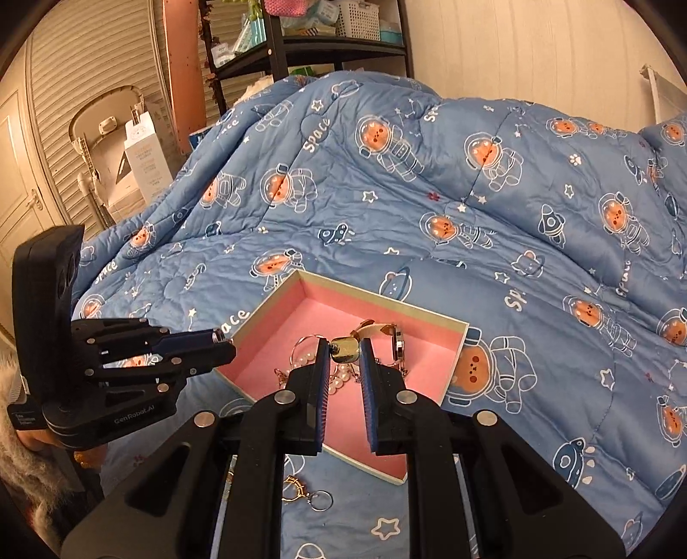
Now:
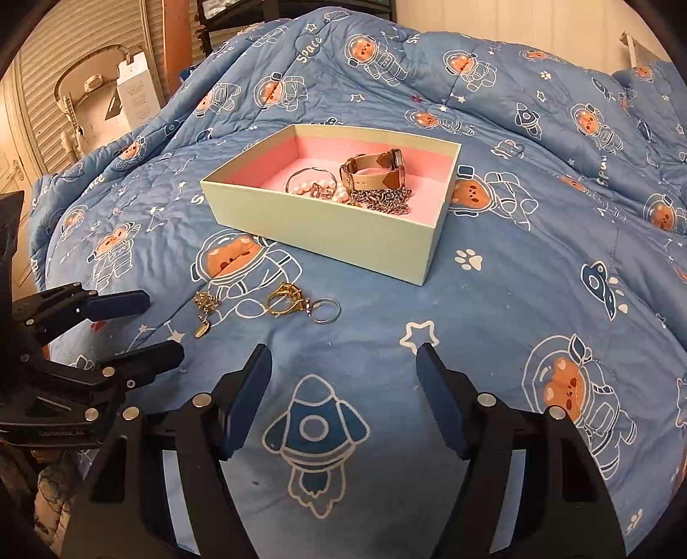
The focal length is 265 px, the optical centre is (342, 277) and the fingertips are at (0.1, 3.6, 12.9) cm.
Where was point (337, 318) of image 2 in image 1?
[329, 507]
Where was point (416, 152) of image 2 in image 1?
[423, 323]
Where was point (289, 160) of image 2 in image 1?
[297, 303]
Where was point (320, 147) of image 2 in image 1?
[326, 296]
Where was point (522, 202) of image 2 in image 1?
[521, 379]
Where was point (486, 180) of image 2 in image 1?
[491, 347]
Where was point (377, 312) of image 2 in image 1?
[359, 507]
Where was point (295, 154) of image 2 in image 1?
[302, 295]
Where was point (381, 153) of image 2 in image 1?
[385, 324]
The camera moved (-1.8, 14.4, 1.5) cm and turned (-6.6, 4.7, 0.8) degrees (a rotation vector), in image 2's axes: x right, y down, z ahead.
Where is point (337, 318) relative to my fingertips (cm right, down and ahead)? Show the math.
Same point in image 1: (329, 507)
Lens distortion: too large to triangulate
Estimated depth: about 15.7 cm
Right of the camera = (x - centre x) * depth / focal length = (337 - 342) * 15.7 / 265 = -0.3 cm
Down from the camera = (y - centre y) * depth / focal length = (318 - 277) * 15.7 / 265 = 2.4 cm
Offset = (right, down, depth) - fingertips = (-0.3, 2.4, 15.7) - (0.1, 3.6, 12.9) = (-0.4, -1.2, 2.8) cm
Is that point where the fingertips would close? no
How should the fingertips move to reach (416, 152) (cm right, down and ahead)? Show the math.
Same point in image 1: (423, 323)
Lens distortion: too large to triangulate
Estimated depth: about 24.5 cm
Right of the camera: about 7.6 cm
Down from the camera: about -12.9 cm
Offset = (right, down, depth) - fingertips = (7.6, -12.9, 24.5) - (0.1, 3.6, 12.9) = (7.5, -16.5, 11.6) cm
Is that point where the fingertips would close? no
